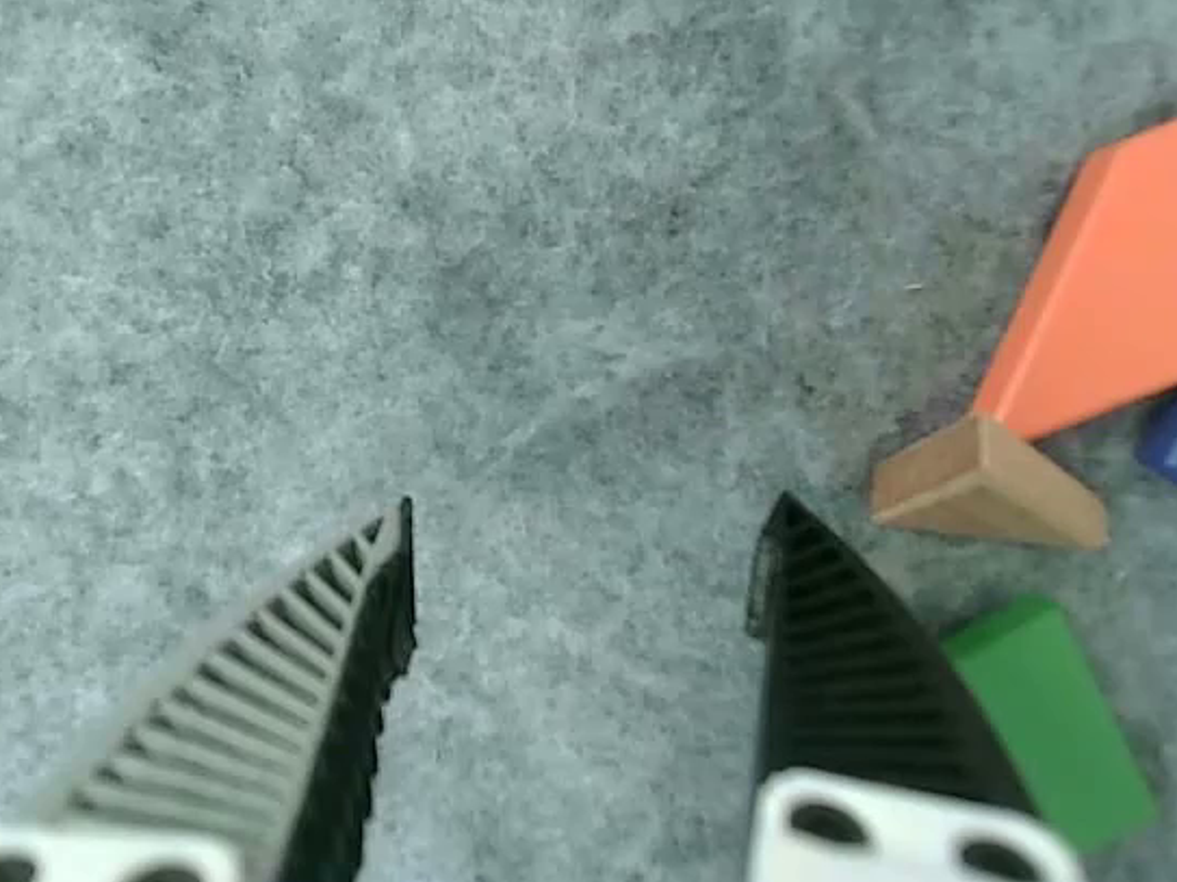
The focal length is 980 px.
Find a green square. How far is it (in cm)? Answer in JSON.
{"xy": [1052, 716], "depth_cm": 13.3}
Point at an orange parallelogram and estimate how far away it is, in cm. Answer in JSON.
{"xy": [1130, 278], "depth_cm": 13.0}
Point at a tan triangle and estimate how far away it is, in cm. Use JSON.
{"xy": [987, 488], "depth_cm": 12.1}
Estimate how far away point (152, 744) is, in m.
0.087
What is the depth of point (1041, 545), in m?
0.143
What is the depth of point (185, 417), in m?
0.142
